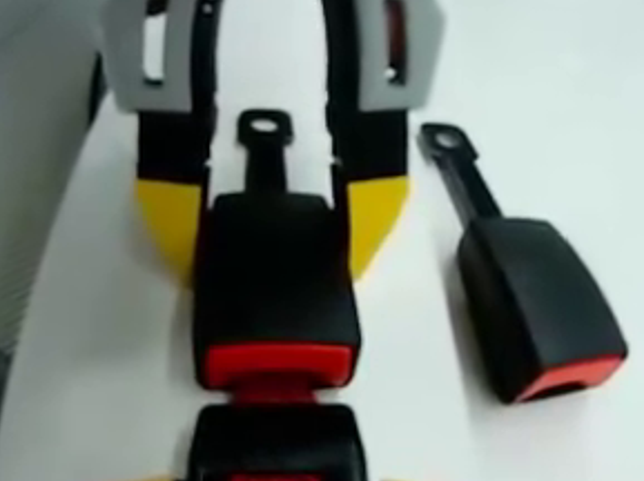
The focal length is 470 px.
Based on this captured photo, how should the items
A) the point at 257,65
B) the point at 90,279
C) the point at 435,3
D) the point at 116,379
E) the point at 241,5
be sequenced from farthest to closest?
the point at 241,5, the point at 257,65, the point at 90,279, the point at 116,379, the point at 435,3

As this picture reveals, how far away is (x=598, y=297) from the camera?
0.510ft

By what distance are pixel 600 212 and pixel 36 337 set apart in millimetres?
281

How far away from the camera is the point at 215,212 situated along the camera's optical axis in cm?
16.4

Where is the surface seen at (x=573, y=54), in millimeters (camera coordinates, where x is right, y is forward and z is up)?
(246, 383, 181)

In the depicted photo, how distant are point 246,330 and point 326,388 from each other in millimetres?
40

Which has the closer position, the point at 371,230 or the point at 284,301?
the point at 284,301

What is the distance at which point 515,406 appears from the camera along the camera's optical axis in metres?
0.156

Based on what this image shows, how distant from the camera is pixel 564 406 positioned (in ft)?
0.517

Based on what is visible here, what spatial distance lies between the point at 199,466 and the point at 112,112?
19.9cm

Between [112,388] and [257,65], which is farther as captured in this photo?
[257,65]

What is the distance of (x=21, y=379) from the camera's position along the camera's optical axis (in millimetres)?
136

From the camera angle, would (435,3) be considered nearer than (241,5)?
Yes

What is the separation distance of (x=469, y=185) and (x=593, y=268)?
0.076 metres

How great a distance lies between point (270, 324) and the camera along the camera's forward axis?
0.430 ft

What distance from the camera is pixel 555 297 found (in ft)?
0.503

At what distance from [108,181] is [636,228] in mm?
285

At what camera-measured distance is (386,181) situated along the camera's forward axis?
0.489 feet

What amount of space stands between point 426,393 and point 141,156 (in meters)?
0.122

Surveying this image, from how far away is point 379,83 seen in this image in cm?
13.2

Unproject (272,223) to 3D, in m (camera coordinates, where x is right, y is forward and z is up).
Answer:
(-0.016, 0.160, 0.006)

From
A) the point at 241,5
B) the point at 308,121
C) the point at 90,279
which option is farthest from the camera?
the point at 241,5

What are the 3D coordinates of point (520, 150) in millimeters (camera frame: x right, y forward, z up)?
(117, 256, 54)
